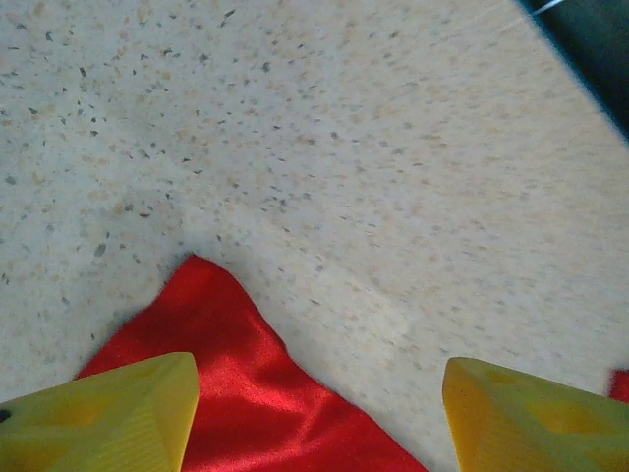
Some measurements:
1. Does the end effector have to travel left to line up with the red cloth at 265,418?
yes
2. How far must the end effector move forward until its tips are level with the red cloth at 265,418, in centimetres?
4.7 cm
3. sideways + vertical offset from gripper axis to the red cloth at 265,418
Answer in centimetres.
left by 2.4 cm; down by 7.8 cm
